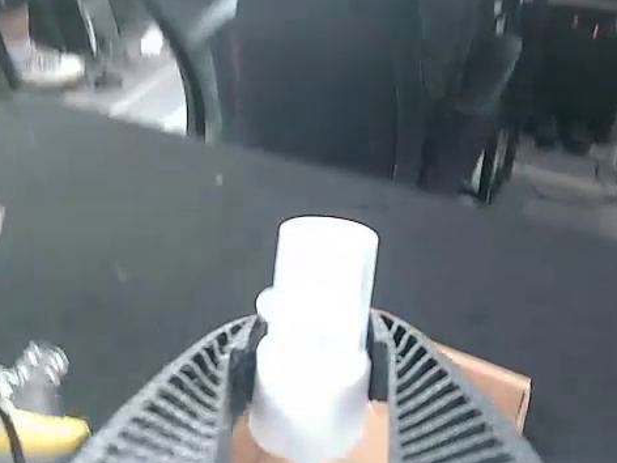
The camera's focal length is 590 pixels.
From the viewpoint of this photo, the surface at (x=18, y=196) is 0.584 metres away.
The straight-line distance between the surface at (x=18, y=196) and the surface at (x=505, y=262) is 0.452 metres.
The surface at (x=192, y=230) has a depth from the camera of 0.529 metres.
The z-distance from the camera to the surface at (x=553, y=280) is 0.455 metres.
